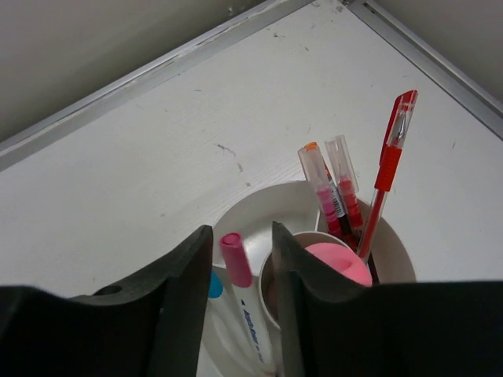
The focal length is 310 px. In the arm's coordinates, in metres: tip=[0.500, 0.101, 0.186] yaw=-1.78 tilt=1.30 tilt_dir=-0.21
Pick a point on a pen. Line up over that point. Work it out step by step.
Pen: at (395, 135)
Where the gripper would land: (252, 280)
Gap right in the picture ≈ 0.098 m
Gap up in the picture ≈ 0.071 m
Picture right, in the arm's axes = (cos(yaw), sin(yaw)) = (cos(-1.78), sin(-1.78)) = (-0.208, -0.978)
Picture up, in the arm's axes = (-sin(yaw), cos(yaw)) = (0.978, -0.208)
Move = gap right × picture right + gap up × picture up = 0.098 × (-0.208, -0.978) + 0.071 × (0.978, -0.208) = (0.049, -0.111) m
New position = tip + move = (0.500, 0.101) + (0.049, -0.111) = (0.549, -0.010) m
Distance to move = √(0.049² + (-0.111)²) = 0.121 m
Lined up to begin with (within 0.02 m)? 0.121 ≥ 0.02, so no
